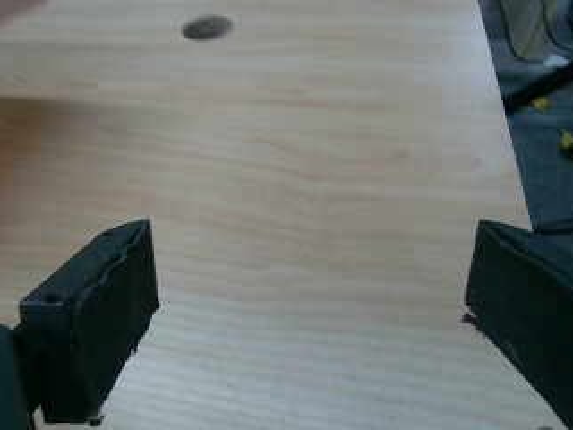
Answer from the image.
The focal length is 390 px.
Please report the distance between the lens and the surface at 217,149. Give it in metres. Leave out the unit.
0.267
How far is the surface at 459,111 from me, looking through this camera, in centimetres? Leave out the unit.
27.6
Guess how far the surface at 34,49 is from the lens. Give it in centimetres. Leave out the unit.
38.0
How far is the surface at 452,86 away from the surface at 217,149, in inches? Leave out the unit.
7.2
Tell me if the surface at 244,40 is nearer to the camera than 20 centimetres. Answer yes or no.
No
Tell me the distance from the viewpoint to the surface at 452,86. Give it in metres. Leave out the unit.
0.295
